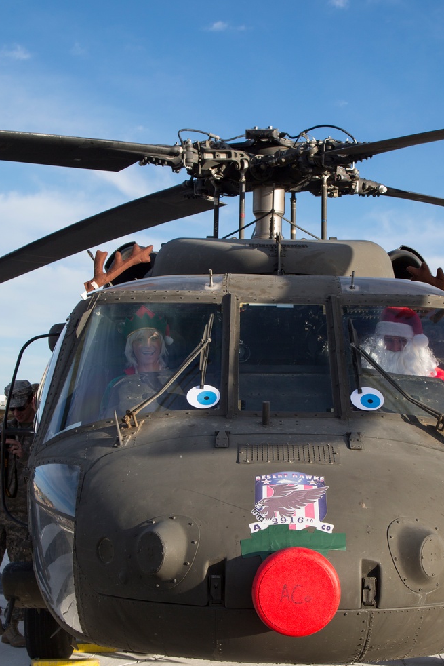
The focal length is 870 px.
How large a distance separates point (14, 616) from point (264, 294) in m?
2.90

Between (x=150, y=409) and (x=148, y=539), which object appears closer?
(x=148, y=539)

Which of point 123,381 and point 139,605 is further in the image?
point 123,381

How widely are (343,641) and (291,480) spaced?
25.7 inches

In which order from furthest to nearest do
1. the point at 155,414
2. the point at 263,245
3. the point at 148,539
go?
1. the point at 263,245
2. the point at 155,414
3. the point at 148,539

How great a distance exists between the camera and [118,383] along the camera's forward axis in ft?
15.0

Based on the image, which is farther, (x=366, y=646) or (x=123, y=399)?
(x=123, y=399)

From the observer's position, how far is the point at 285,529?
3285 millimetres

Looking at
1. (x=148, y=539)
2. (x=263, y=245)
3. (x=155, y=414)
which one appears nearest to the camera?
(x=148, y=539)

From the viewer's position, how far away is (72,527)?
3735 mm

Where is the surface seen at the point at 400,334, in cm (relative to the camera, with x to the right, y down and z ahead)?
(99, 1, 480)

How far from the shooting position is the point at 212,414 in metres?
4.28

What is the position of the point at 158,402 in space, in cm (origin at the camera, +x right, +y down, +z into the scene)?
(-32, 35, 438)

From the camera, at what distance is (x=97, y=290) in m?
5.13

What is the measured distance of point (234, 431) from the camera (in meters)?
4.01

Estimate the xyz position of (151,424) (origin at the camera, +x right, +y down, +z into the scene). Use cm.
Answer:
(-34, 44, 420)

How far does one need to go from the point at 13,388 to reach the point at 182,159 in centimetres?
210

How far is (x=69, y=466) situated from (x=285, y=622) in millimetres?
1420

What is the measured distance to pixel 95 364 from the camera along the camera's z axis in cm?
478

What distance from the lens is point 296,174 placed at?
6715mm

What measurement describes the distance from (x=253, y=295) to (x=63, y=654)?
8.17 feet

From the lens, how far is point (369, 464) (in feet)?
12.1

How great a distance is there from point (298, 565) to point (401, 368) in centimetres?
182
